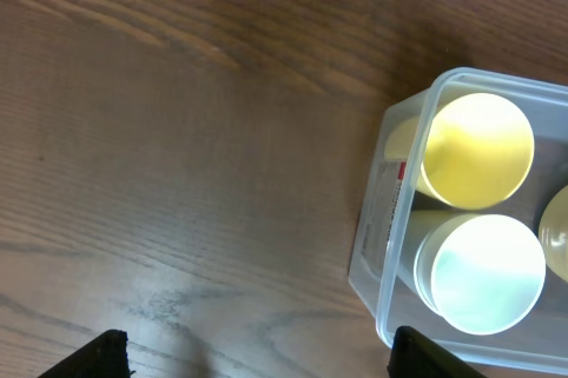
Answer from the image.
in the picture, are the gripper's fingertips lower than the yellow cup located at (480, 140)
yes
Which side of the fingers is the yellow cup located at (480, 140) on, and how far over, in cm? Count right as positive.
16.9
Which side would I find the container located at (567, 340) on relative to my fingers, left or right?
right
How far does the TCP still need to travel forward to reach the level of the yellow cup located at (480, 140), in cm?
20.6
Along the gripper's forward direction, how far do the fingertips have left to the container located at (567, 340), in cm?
21.1
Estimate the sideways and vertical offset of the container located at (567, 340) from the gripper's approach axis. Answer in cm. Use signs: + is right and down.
[31.2, 20.7]
